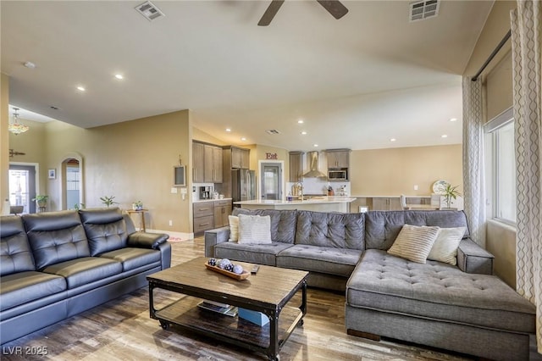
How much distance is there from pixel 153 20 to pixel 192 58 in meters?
0.76

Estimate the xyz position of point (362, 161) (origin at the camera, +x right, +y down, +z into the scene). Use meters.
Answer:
(3.17, -0.66, 8.75)

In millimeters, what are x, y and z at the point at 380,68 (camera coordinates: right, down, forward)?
(1599, -1636, 3703)

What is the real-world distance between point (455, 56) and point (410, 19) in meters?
1.13

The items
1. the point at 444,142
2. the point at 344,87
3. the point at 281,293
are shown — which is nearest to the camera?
the point at 281,293

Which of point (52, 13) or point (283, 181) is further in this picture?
point (283, 181)

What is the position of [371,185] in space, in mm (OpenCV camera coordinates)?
(3418, 159, 8648)

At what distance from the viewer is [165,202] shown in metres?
6.11

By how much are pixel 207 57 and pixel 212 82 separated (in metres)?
0.81

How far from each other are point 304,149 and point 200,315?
24.9 ft

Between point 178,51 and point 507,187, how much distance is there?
4362mm

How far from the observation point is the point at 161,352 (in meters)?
1.87

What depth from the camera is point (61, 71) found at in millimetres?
4273

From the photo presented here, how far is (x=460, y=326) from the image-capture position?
5.73 ft

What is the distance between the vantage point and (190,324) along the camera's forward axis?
2004 mm

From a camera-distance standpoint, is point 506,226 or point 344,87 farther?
point 344,87

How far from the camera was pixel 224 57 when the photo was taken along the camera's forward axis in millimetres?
3568

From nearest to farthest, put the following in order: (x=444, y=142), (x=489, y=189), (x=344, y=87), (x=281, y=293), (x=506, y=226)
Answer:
(x=281, y=293) < (x=506, y=226) < (x=489, y=189) < (x=344, y=87) < (x=444, y=142)

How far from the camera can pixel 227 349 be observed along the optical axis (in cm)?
191

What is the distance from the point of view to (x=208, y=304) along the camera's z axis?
2234 millimetres

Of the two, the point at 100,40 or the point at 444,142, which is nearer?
the point at 100,40

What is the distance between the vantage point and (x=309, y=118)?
6160 mm

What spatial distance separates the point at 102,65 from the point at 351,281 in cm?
466
